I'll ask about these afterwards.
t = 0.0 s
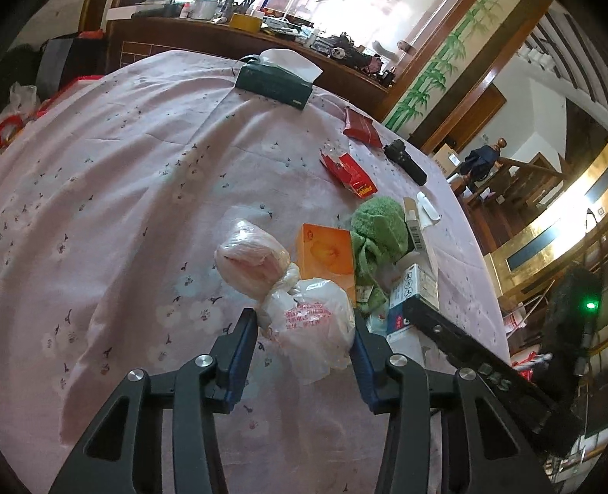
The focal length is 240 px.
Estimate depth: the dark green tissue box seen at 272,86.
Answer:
About 377 millimeters.
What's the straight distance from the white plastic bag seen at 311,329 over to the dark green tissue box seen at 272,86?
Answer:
Just about 447 millimeters.
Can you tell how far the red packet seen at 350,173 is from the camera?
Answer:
The camera is 300 millimeters from the red packet seen at 350,173.
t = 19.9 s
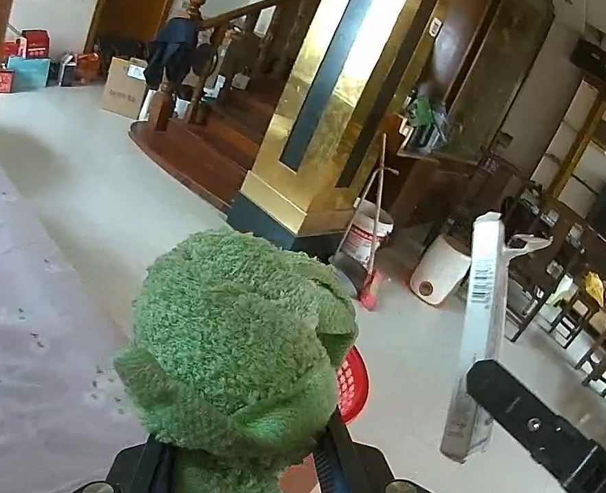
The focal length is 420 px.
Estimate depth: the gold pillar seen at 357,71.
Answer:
Roughly 1814 millimeters.
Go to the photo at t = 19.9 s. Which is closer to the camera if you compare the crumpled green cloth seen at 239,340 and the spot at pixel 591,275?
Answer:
The crumpled green cloth seen at 239,340, I think.
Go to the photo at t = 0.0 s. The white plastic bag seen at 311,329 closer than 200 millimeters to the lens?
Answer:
Yes.
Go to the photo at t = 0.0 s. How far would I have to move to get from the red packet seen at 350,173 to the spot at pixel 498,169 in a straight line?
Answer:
It comes to 3149 millimeters.
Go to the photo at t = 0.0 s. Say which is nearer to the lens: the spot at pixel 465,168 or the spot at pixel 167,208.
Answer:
I'd say the spot at pixel 167,208.
